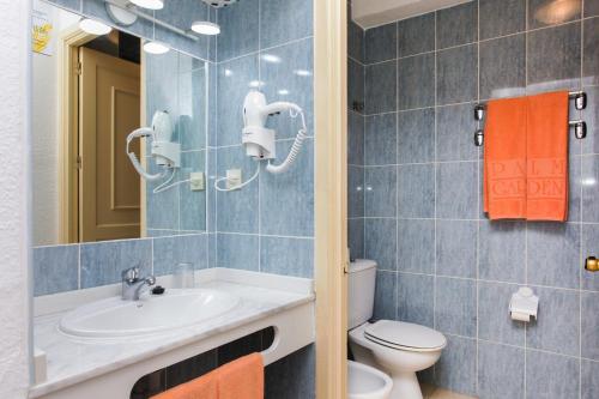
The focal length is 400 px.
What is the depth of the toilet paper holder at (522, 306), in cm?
209.2
